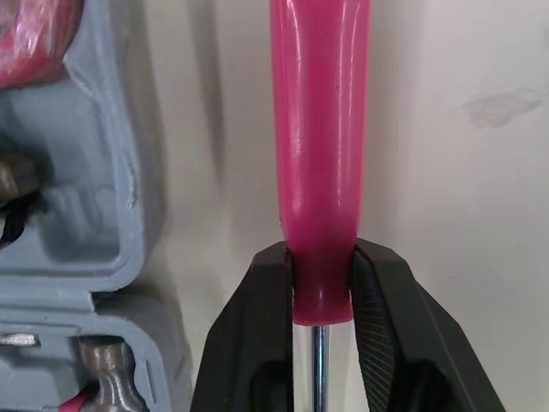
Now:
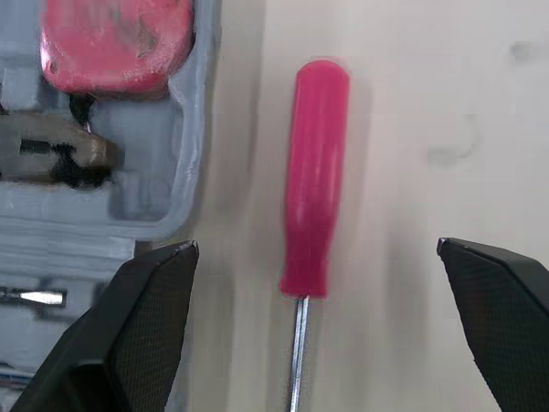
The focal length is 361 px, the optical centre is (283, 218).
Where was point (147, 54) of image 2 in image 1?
[11, 25]
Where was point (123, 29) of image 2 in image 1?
out of view
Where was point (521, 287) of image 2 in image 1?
on the gripper
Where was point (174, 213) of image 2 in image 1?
[128, 255]
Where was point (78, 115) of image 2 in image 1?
out of view
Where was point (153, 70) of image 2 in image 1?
[25, 51]
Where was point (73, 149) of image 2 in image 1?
out of view
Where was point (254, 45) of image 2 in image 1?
out of view
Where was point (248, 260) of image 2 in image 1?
[238, 282]
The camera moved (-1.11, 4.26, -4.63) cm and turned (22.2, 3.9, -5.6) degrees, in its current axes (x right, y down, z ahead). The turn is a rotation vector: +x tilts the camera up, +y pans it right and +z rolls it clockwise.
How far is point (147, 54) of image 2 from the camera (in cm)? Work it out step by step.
Same point in image 1: (11, 25)
Lens distortion: small
With the camera's turn undone = (11, 25) rotated by (-22.2, -3.9, 5.6) degrees = (22, 152)
Disparity in x = 22 - 147 = -125 px
Pixels from centre = 22 - 283 = -261 px
Depth = (focal length × move right - pixels from centre × move ahead) / disparity = (361 × (-1.11) - (-261) × (-4.63)) / (-125) = (-400.71 - 1208.43) / (-125) = -1609.14 / (-125) = 12.9 cm
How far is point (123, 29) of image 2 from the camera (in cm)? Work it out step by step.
Same point in image 1: out of view, so can't triangulate
Estimated depth ≈ 12.9 cm
